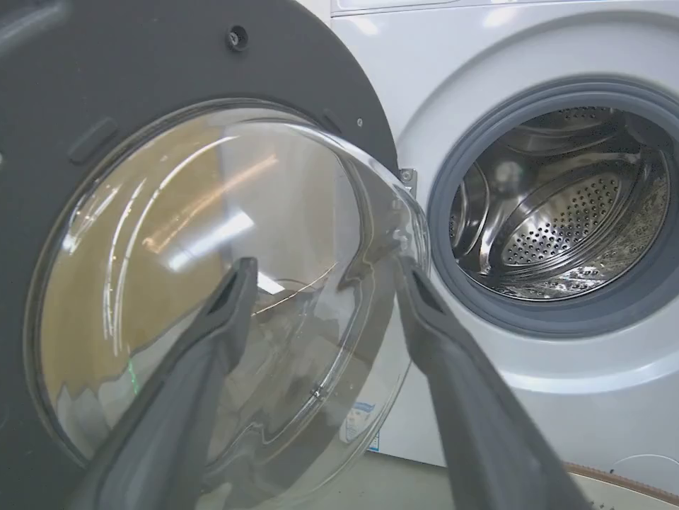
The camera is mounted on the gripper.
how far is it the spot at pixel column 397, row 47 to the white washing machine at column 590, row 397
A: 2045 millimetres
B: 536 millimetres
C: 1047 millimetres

B

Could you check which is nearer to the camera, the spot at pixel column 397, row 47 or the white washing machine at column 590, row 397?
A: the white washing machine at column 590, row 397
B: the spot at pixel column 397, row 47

B

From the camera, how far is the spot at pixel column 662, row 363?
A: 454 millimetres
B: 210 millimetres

A

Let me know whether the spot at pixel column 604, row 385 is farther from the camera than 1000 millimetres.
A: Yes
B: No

B

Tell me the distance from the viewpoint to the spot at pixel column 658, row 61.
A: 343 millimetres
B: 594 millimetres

A

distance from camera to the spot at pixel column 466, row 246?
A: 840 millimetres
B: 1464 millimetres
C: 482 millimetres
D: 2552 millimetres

A

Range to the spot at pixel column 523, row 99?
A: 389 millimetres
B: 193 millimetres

A

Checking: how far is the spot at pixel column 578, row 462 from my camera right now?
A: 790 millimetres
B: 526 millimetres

B

